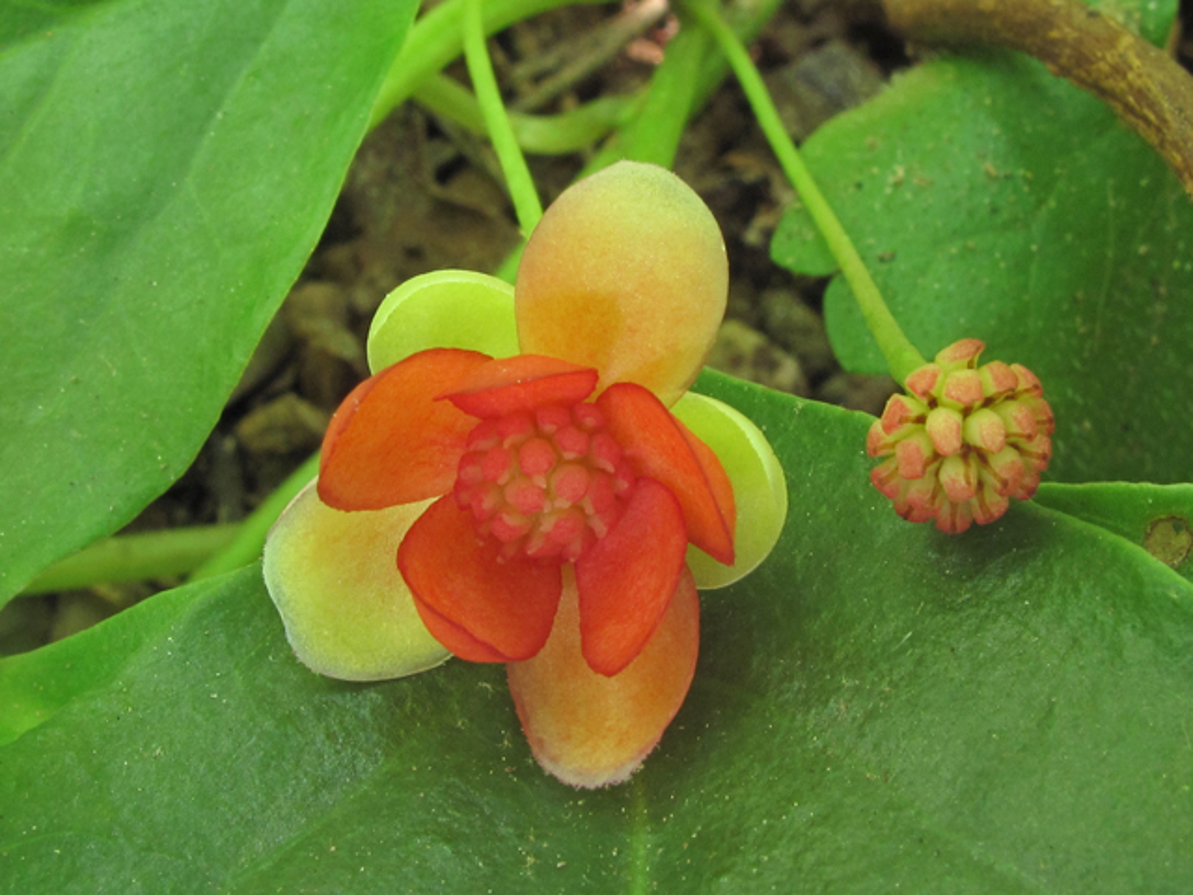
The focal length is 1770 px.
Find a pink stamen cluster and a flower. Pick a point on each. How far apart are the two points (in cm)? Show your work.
Pink stamen cluster: pixel (962, 440), depth ≈ 5.3 cm
Flower: pixel (539, 481), depth ≈ 5.0 cm
Gap across the image ≈ 1.3 cm
Depth gap = 5.3 - 5.0 = 0.3 cm
Total distance = √(gap across the image² + depth gap²) = √(1.3² + 0.3²) = 1.3 cm
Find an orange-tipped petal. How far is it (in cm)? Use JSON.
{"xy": [625, 280], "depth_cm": 5.1}
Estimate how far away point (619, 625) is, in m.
0.050
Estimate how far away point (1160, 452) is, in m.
0.066
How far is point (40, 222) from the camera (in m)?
0.061
